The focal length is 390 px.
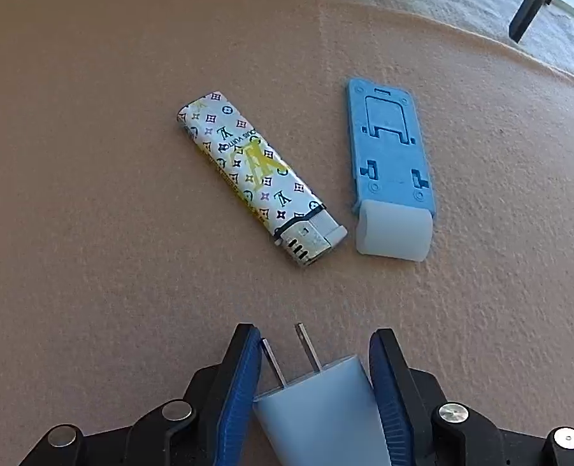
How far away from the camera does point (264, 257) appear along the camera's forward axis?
0.473 feet

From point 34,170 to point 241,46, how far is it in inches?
4.63

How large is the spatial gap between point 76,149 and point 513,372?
0.212m

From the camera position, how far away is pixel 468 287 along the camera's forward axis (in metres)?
0.158

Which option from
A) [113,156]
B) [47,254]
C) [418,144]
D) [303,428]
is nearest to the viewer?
[303,428]

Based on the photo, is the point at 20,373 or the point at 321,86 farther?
the point at 321,86

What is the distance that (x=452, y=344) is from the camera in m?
0.146

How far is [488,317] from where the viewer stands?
0.507 feet

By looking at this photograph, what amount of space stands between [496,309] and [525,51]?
0.813 ft

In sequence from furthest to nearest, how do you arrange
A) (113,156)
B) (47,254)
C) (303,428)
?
1. (113,156)
2. (47,254)
3. (303,428)

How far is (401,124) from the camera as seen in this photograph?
180 mm

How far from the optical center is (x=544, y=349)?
0.154 metres

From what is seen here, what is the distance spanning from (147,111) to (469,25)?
254 mm

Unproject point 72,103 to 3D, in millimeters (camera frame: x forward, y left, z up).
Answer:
(152, 98, 58)

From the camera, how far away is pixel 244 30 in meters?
0.192

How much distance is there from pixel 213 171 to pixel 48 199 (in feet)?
0.225

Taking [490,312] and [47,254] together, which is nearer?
[47,254]

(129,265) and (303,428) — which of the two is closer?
(303,428)

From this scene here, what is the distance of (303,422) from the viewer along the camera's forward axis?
102 millimetres

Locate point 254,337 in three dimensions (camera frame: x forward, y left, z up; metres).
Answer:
(0.111, 0.010, -0.030)

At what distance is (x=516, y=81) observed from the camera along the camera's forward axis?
0.774 ft

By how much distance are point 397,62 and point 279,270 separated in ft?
0.482

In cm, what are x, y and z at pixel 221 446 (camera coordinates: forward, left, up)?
(7.1, 1.4, -4.3)
